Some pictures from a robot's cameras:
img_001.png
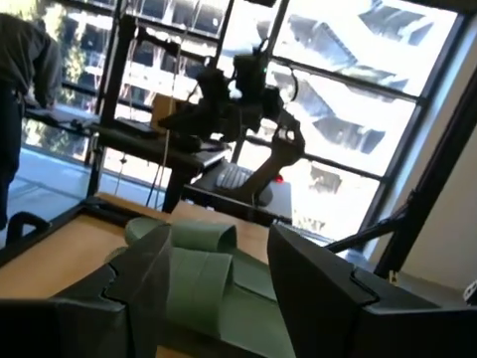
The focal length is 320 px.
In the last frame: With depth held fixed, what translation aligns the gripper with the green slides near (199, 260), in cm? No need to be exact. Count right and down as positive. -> 0, 14
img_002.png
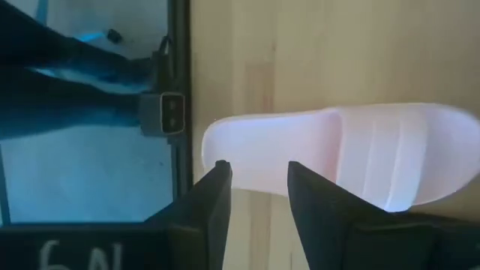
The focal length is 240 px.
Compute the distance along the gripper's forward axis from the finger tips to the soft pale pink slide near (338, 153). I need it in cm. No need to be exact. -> 13
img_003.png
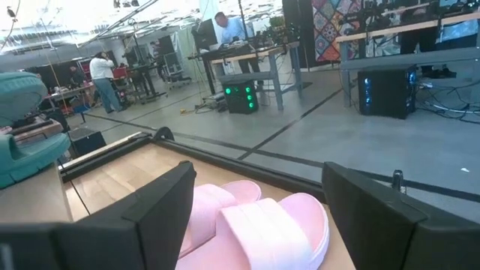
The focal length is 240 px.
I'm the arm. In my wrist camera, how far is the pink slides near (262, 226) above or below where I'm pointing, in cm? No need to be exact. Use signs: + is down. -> 12
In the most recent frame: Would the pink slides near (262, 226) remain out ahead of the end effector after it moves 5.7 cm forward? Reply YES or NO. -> YES
